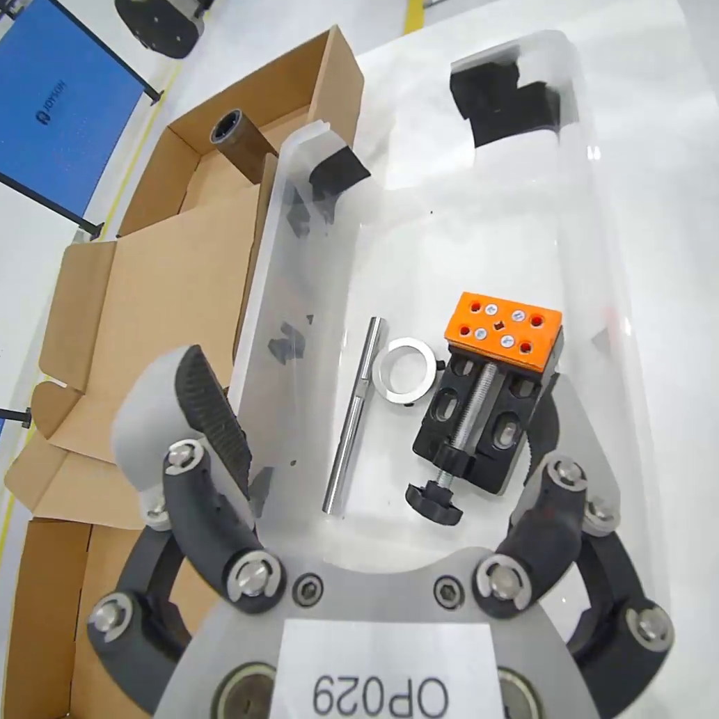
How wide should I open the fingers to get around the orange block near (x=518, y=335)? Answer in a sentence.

That'd be about 3.6 centimeters.

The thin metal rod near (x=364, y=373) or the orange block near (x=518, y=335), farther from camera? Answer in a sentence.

My answer is the thin metal rod.

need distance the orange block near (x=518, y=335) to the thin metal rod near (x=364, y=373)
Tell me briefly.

Straight line: 12.0 centimeters.

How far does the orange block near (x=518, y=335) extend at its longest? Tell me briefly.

About 5.9 centimeters, I think.

